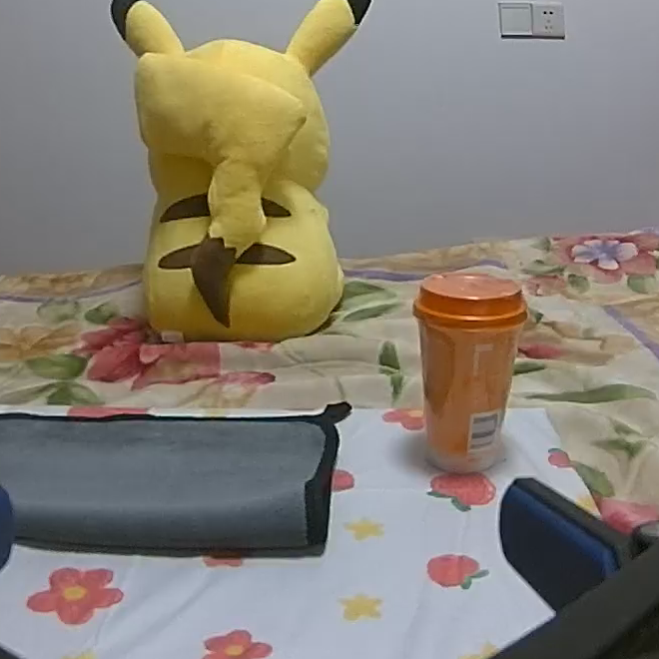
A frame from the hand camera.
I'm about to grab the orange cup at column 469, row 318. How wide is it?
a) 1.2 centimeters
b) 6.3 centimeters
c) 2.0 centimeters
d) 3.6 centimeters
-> b
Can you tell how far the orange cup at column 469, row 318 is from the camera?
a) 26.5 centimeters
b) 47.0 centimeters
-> b
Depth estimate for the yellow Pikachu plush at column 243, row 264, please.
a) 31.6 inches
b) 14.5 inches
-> a
